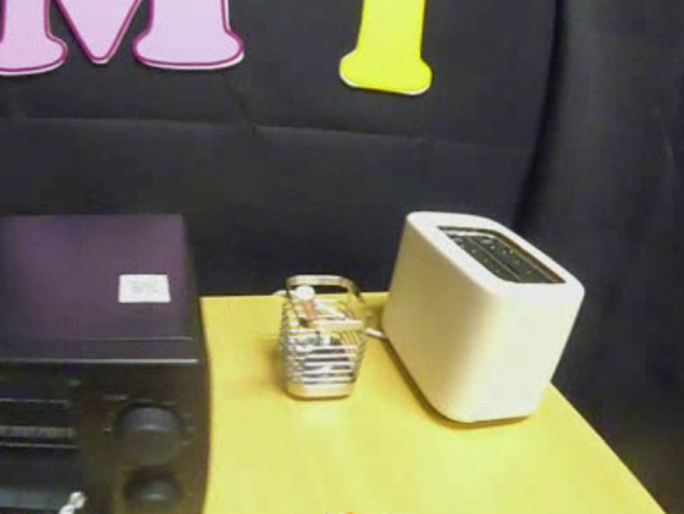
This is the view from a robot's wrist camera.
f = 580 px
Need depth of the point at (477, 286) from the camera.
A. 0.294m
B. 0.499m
B
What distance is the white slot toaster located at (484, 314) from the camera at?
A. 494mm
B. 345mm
A
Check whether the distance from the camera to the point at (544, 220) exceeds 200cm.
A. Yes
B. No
B
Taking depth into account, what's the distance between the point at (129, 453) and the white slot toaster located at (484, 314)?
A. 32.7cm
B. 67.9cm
A
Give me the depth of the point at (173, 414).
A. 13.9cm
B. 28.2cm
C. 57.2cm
B
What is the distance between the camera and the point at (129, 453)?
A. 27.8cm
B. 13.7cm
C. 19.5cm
A
